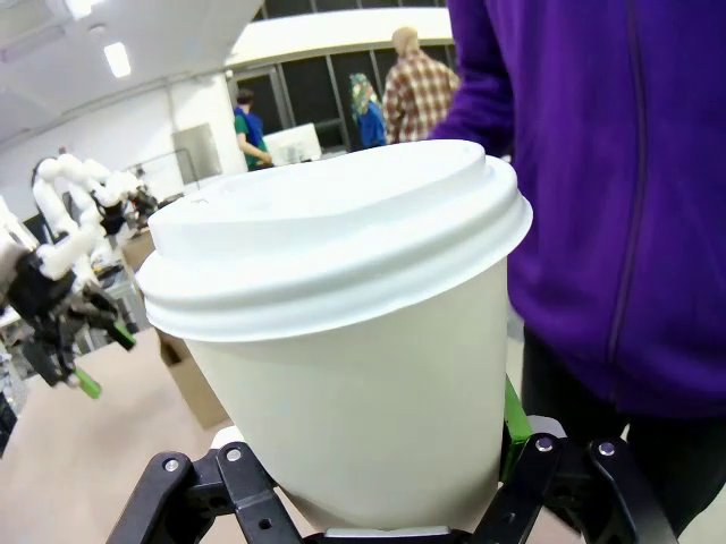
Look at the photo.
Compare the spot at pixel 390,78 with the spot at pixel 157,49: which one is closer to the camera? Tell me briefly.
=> It's the spot at pixel 390,78.
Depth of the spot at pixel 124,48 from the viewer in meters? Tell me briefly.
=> It's roughly 3.18 m from the lens.
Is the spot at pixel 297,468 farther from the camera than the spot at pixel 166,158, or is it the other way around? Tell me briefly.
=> The spot at pixel 166,158 is the farther one.
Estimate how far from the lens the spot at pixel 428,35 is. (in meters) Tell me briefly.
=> Somewhere near 6.26 m.
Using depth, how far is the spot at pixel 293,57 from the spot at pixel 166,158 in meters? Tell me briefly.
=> It's about 2.48 m.
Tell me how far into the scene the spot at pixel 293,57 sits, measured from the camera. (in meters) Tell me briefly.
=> I'd say 5.74 m.
